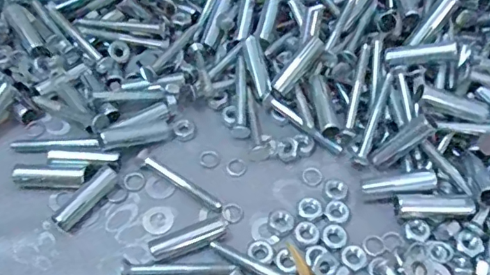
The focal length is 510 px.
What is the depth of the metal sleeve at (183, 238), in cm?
26.1
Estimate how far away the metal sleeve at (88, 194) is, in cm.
27.4
